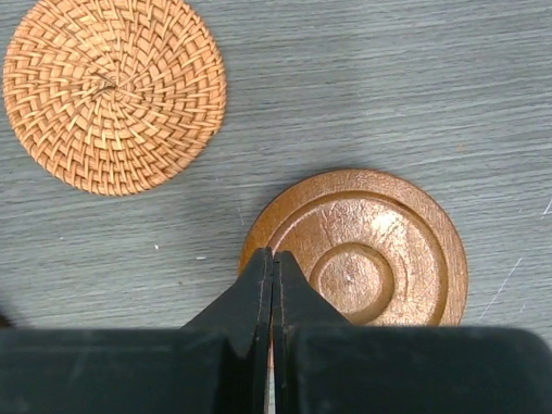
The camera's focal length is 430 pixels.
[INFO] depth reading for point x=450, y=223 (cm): 20
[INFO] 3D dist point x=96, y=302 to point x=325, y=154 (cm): 13
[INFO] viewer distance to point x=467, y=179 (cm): 21
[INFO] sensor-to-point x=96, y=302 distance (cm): 21
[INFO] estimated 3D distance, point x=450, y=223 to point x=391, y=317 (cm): 5
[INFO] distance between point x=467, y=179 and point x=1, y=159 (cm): 22
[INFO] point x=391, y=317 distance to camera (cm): 20
